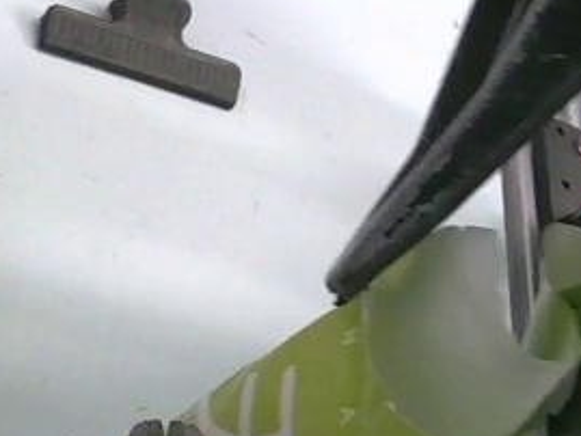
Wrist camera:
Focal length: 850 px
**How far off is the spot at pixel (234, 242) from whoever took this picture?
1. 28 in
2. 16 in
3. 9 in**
2

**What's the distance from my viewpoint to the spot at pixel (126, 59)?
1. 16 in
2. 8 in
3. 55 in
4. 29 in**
1

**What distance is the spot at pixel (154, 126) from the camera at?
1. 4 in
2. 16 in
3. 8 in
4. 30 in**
2

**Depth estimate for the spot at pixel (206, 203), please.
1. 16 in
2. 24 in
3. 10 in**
1

